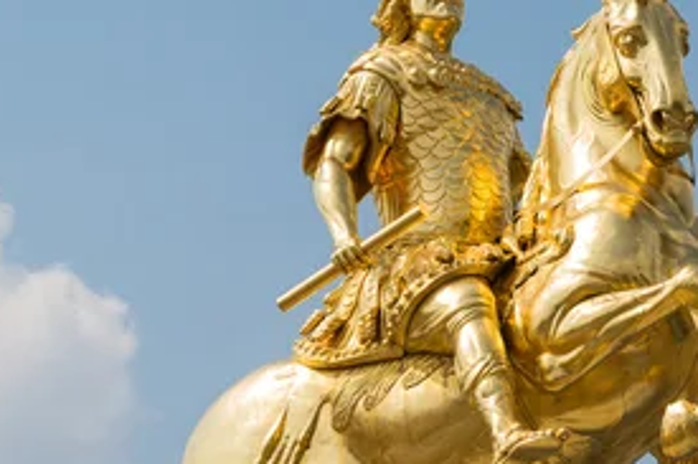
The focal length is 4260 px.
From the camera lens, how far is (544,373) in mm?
13929

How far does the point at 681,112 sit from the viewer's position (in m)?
14.0

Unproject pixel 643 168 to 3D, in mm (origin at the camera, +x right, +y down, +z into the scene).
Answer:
(983, -212, 14235)

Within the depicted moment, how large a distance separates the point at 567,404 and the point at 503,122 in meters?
1.67

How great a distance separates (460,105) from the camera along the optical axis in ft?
49.6

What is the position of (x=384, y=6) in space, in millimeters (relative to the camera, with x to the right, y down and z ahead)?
(129, -820, 15497)

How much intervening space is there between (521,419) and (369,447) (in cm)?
60

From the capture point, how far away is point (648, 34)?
1416 cm

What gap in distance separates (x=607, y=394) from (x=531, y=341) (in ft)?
1.05

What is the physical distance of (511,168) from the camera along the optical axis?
601 inches

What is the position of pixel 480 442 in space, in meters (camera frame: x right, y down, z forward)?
(0.43, 0.69, 13.93)

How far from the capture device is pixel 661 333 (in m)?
13.8

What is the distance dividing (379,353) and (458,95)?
1.23 m

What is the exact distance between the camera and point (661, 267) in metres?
14.0

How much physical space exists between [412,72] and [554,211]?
1.02 meters

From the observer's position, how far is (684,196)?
47.2 ft

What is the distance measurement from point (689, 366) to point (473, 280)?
0.83 meters

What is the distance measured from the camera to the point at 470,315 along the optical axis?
1401 centimetres
